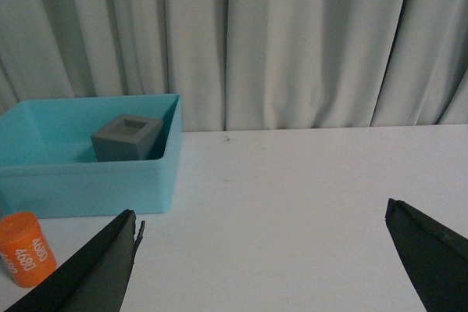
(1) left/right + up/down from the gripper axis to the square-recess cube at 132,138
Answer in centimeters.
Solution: left 15.7, down 17.5
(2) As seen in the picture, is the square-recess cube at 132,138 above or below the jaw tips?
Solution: above
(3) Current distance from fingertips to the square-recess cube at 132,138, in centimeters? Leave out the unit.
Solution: 43.0
